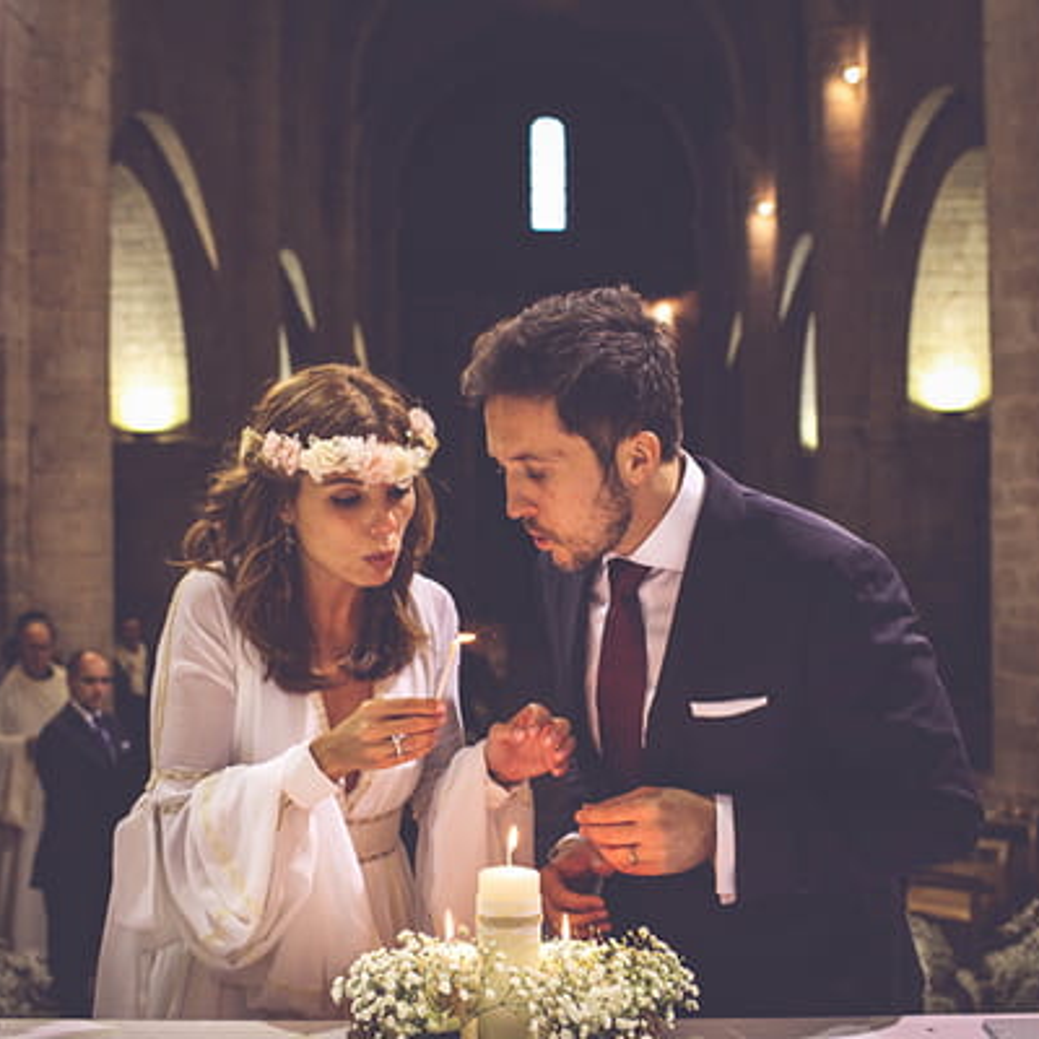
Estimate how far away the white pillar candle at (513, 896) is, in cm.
177.1
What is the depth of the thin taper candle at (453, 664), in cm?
251.6
